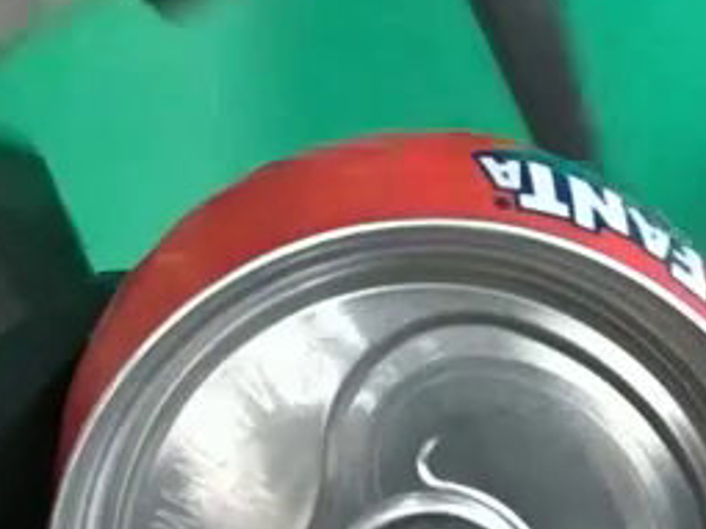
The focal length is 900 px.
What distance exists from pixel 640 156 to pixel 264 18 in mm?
175

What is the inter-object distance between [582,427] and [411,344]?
1.5 cm

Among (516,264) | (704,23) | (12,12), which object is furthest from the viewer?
(704,23)

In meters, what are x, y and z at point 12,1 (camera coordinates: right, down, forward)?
(-0.059, -0.046, 0.151)

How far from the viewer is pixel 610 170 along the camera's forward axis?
1.240 feet

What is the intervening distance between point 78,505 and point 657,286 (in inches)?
1.87

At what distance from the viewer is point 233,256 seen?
0.231ft

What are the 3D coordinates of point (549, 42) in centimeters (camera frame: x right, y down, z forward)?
(2.9, -3.3, 13.0)

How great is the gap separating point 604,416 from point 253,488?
2.8 centimetres

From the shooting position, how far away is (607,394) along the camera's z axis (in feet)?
0.239

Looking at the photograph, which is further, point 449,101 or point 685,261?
point 449,101

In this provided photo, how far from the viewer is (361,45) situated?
39.2 cm

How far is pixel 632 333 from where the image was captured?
0.236 feet

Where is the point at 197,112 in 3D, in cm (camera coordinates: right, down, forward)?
(-6.9, -6.8, 39.2)

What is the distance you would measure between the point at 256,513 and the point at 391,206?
26 millimetres

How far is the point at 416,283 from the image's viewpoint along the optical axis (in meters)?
0.071

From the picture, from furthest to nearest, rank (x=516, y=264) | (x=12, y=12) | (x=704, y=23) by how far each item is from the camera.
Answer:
(x=704, y=23)
(x=12, y=12)
(x=516, y=264)

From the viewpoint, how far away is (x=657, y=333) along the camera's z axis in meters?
0.072

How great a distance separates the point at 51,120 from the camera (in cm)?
39.5

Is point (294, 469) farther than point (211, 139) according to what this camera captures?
No

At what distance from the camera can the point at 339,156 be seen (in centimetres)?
8.1

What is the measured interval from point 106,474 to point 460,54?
0.343 m

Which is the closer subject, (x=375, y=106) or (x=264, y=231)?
(x=264, y=231)
